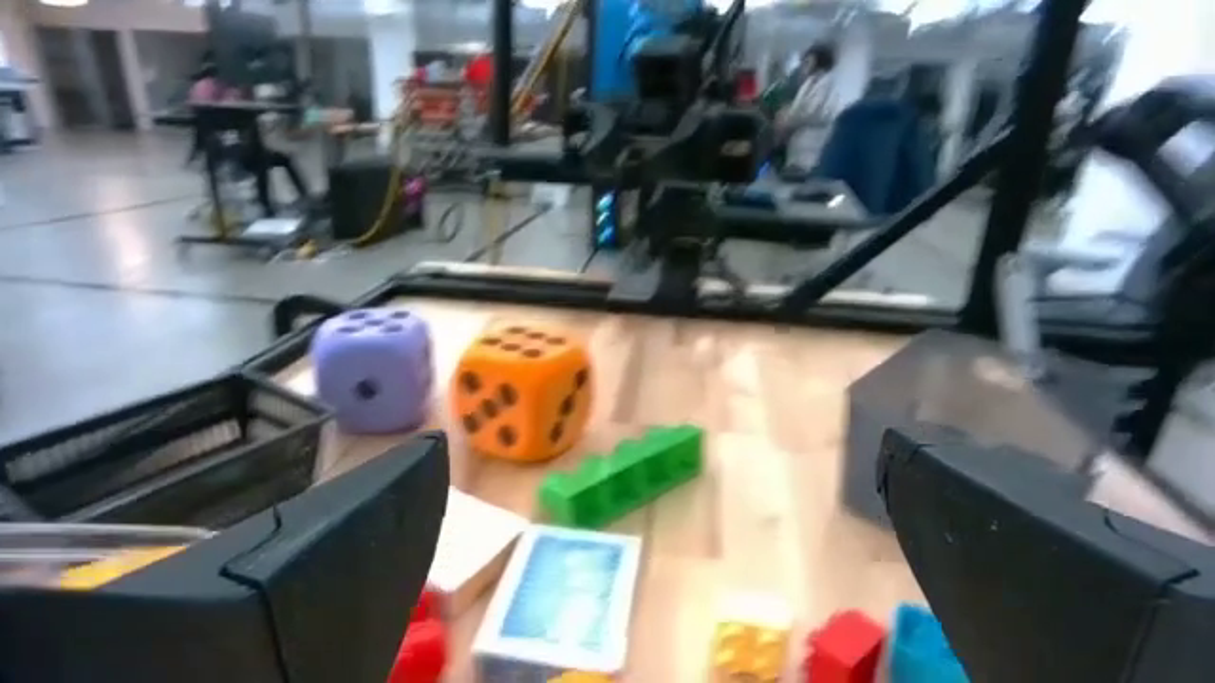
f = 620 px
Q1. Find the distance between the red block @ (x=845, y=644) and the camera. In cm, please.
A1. 26.6

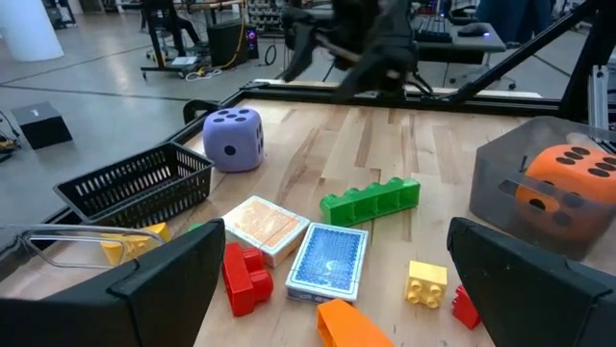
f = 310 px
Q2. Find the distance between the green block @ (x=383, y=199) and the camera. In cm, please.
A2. 37.8

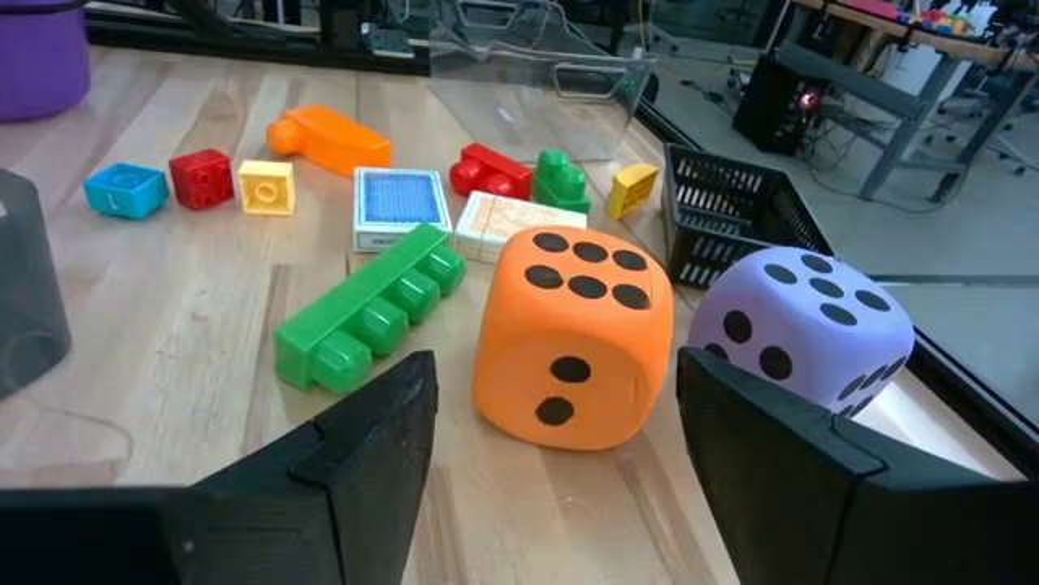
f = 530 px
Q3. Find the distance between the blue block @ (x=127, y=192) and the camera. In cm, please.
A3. 32.8

